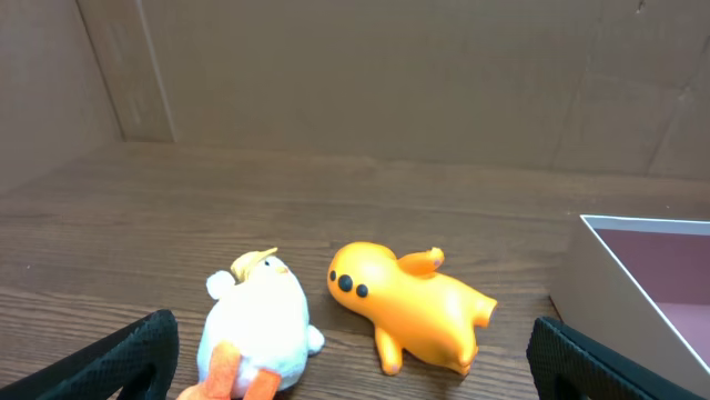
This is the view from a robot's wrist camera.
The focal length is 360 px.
<question>Split the photo with one vertical cut so the white duck toy @ 257,318 and the orange toy @ 423,307 land in different parts: is the white duck toy @ 257,318 in the right or left part?</question>
<answer>left</answer>
<question>If the white duck toy @ 257,318 should be pushed away from the orange toy @ 423,307, do the fingers go on its left or right side in the camera image?</question>
<answer>right</answer>
